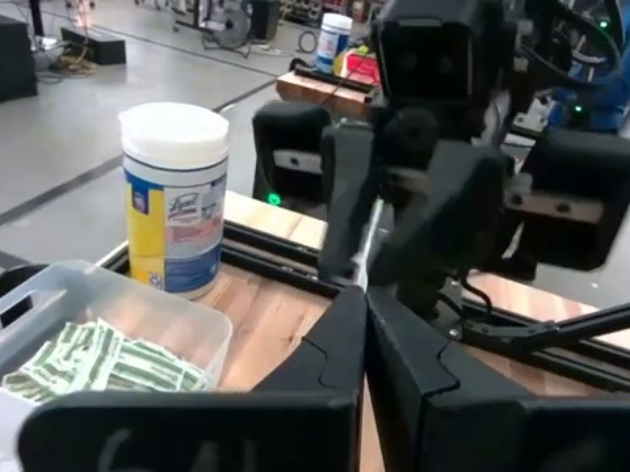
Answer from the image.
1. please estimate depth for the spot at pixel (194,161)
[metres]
about 0.415 m
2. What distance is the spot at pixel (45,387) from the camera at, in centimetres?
about 36.9 cm
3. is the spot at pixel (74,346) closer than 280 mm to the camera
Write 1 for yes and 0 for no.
0
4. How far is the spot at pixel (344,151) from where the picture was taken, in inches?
about 8.0 in
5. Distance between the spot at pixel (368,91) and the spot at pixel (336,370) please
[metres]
about 1.647 m
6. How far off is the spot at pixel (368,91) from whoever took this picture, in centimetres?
about 159.9 cm
